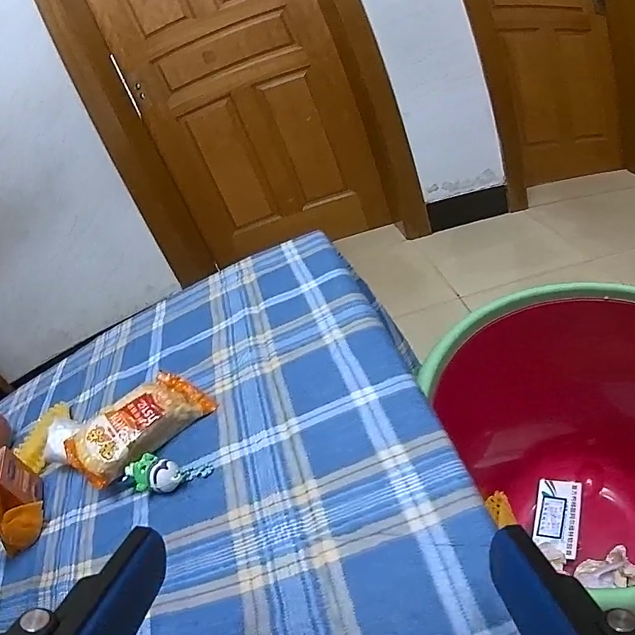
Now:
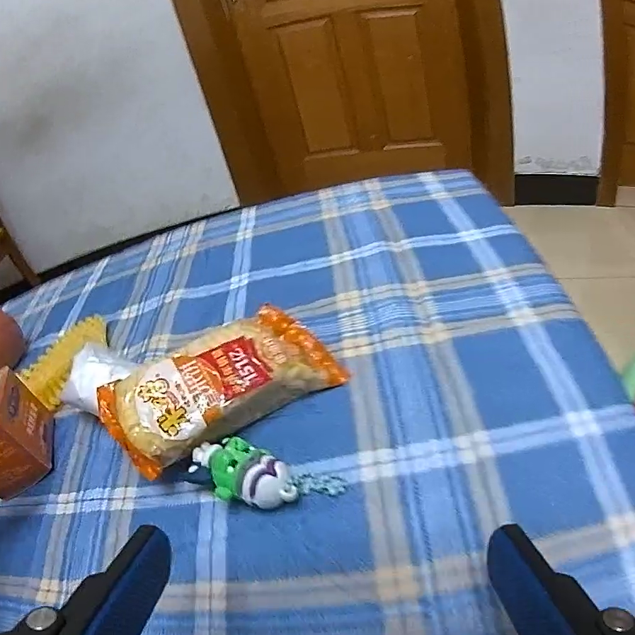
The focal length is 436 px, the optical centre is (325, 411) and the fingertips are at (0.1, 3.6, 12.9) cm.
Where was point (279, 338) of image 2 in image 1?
[170, 390]
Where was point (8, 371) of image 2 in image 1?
[5, 448]
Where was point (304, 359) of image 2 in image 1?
[185, 400]
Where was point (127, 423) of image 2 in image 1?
[82, 457]
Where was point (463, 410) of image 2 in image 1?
[284, 408]
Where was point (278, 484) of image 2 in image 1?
[170, 473]
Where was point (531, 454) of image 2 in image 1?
[325, 423]
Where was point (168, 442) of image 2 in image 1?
[107, 463]
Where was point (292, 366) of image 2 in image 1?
[177, 405]
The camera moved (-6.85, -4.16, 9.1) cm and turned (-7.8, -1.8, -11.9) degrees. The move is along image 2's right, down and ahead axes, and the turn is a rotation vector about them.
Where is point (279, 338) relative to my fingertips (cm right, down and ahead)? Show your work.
Match in image 1: (170, 390)
Lens distortion: too large to triangulate
Depth by eye ≈ 19.3 cm
Right of the camera = (x - centre x) × depth / focal length = (279 - 325) × 19.3 / 436 = -2.0 cm
Down from the camera = (y - centre y) × depth / focal length = (338 - 411) × 19.3 / 436 = -3.2 cm
From the fingertips = (right, down, depth) - fingertips = (-2.0, -3.2, 19.3) - (0.1, 3.6, 12.9) = (-2.1, -6.8, 6.4) cm
Would the fingertips close on that exact spot? no
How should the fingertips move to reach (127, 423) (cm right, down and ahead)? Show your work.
Match in image 1: (82, 457)
Lens distortion: large, but it mostly cancels out here
Without the rotation = (82, 457) rotated by (7.8, 1.8, 11.9) degrees = (101, 349)
Shift in y = 349 - 423 = -74 px
Pixels from centre = 349 - 411 = -62 px
Depth = (focal length × move down - pixels from centre × move ahead) / shift = (436 × (-4.16) - (-62) × 9.1) / (-74) = (-1813.76 - (-564.2)) / (-74) = -1249.56 / (-74) = 16.9 cm
Right of the camera ≈ -8.3 cm
Down from the camera ≈ 0.5 cm
From the fingertips = (right, down, depth) - fingertips = (-8.3, 0.5, 16.9) - (0.1, 3.6, 12.9) = (-8.4, -3.1, 4.0) cm
Would the fingertips close on that exact spot? no
